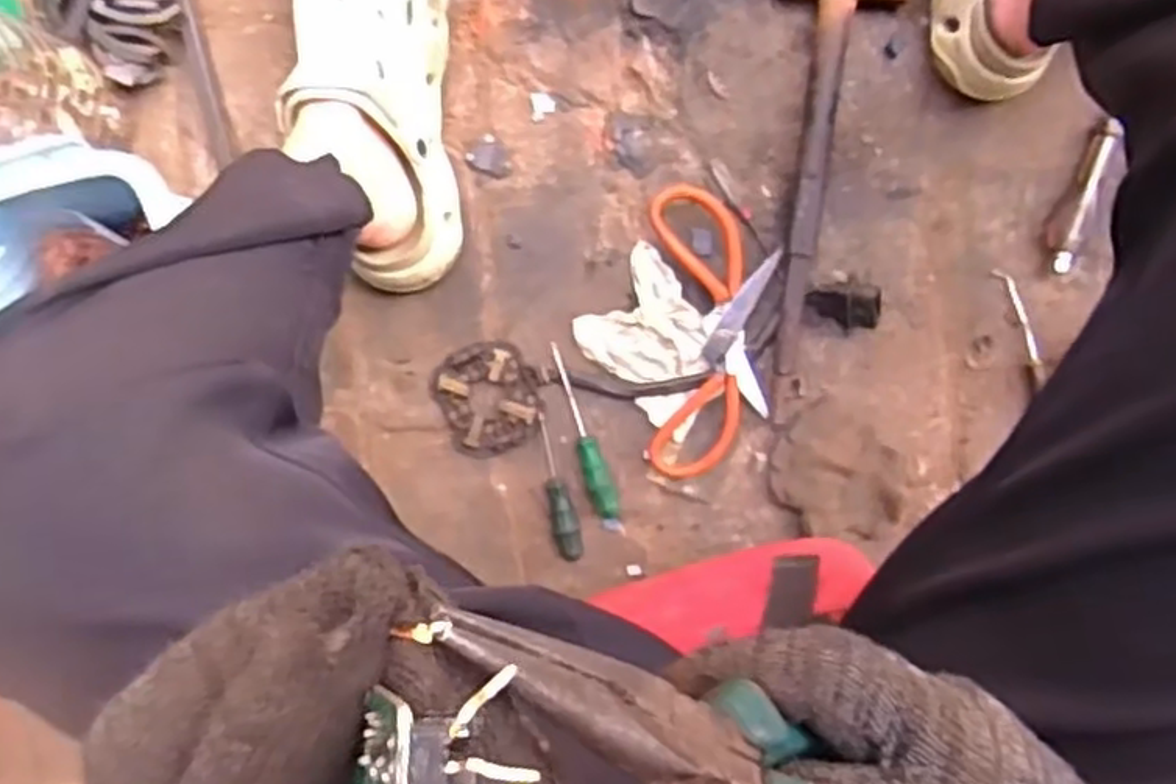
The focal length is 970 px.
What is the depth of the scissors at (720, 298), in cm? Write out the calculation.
Edge pixels: (696, 185), (694, 479)
Actual size across the view ≈ 23.1 cm
Apparent size = √((696 − 694)² + (479 − 185)²) = 294 px
Depth = focal length × actual size / apparent size = 970 × 23.1 / 294 = 76.2 cm
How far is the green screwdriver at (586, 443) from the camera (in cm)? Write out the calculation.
Edge pixels: (557, 345), (612, 525)
Actual size across the view ≈ 15.0 cm
Apparent size = √((612 − 557)² + (525 − 345)²) = 188 px
Depth = focal length × actual size / apparent size = 970 × 15.0 / 188 = 77.4 cm
